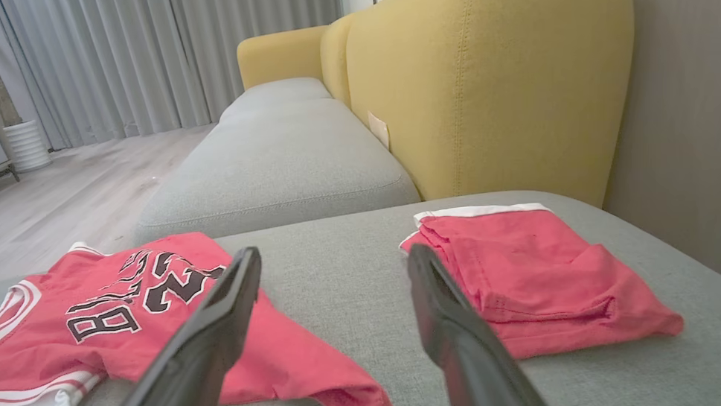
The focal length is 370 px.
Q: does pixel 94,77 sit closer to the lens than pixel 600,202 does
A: No.
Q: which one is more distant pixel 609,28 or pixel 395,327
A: Pixel 609,28 sits farther back.
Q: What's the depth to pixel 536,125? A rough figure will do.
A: Depth: 0.61 m.
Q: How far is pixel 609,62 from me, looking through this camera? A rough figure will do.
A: It's roughly 0.59 m from the lens.
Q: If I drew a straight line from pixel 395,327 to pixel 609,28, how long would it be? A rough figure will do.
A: Best guess: 0.56 m.
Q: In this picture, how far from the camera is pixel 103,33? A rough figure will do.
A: Pixel 103,33 sits about 3.21 m away.
